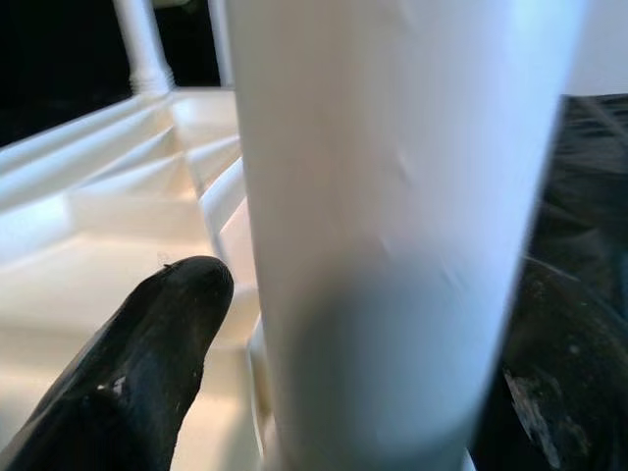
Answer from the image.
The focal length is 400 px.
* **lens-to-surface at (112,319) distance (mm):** 69
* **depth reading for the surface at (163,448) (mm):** 65
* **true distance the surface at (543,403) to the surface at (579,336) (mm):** 12
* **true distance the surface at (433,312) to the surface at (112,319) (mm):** 54
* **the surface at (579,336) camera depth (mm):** 60
